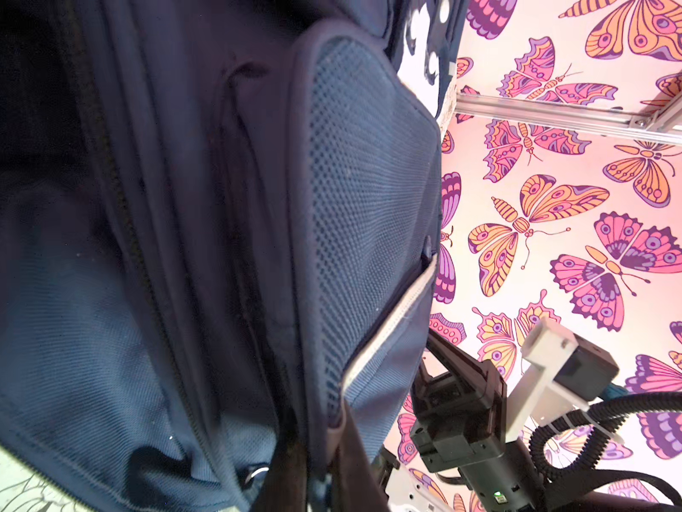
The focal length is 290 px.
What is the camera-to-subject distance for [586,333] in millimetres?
658

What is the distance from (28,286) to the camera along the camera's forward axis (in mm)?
83

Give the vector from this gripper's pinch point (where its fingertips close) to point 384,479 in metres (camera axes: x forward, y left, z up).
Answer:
(0.378, -0.075, -0.289)

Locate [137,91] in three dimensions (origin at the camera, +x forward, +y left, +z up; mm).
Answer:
(58, 44, 33)

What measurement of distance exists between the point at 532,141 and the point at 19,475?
0.94 metres

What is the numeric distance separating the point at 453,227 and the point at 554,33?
40.0 centimetres

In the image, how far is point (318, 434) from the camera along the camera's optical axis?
0.238 ft

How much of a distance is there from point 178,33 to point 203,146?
22mm

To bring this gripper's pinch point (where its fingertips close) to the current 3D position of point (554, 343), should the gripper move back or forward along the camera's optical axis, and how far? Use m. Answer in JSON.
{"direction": "forward", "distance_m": 0.125}

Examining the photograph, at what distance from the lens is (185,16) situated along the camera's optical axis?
59 mm

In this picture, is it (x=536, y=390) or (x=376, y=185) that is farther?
(x=536, y=390)

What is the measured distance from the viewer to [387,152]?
0.318ft

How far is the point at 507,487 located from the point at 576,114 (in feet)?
2.52

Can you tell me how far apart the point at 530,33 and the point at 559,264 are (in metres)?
0.45

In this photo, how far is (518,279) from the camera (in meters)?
0.71

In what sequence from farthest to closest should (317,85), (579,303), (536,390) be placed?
(579,303)
(536,390)
(317,85)

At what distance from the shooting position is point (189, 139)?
0.210ft

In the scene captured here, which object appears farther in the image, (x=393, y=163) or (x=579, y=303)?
(x=579, y=303)

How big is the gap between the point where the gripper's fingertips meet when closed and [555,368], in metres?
0.21

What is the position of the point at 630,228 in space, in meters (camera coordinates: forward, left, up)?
(0.650, -0.609, 0.055)

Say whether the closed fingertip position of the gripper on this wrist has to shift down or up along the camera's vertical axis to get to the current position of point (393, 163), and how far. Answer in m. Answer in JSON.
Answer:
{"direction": "up", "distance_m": 0.081}

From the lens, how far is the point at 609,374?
21.0cm

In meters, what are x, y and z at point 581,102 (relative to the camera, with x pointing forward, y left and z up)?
(0.673, -0.533, 0.321)

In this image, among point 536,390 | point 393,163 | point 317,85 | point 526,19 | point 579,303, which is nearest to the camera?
point 317,85

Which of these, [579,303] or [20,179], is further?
[579,303]

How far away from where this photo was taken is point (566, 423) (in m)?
0.23
